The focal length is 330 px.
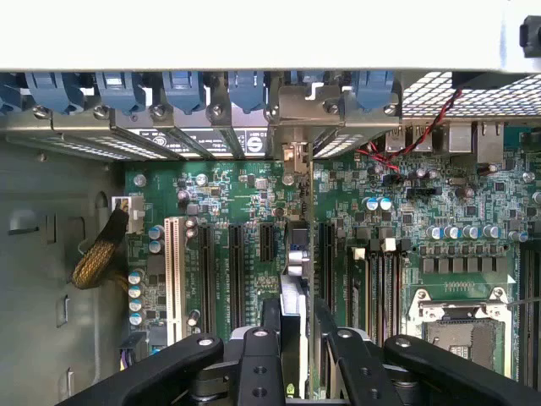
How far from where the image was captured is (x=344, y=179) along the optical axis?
229mm

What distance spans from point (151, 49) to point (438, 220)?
21.8cm

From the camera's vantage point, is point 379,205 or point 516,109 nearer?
point 516,109

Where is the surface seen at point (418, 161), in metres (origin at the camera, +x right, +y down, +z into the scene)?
(0.102, -0.031, 0.228)

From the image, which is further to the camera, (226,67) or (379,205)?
(379,205)

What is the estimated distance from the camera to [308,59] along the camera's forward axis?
75 millimetres

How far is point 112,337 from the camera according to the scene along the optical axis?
215 mm

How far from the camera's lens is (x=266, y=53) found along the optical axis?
0.244ft

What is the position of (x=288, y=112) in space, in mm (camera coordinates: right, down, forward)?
(7, -34, 118)

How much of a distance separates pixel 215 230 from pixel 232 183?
0.034 meters

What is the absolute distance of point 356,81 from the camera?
0.107m

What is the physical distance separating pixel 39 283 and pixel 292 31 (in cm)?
15.2

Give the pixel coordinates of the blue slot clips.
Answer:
(182,90)

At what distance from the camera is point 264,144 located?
0.546 ft

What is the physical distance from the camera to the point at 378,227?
229 millimetres

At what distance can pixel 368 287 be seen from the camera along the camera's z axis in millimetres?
229

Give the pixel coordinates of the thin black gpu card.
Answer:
(295, 280)

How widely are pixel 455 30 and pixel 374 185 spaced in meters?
0.157
